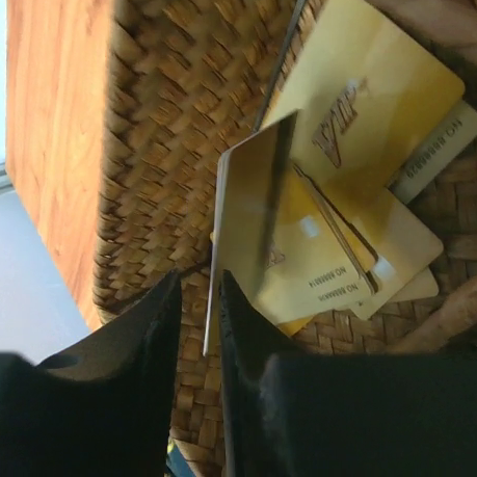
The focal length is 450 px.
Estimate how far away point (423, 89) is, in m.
0.131
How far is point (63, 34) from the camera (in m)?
0.326
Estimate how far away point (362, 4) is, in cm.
13.6
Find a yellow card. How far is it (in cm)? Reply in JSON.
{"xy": [366, 74], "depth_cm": 14.3}
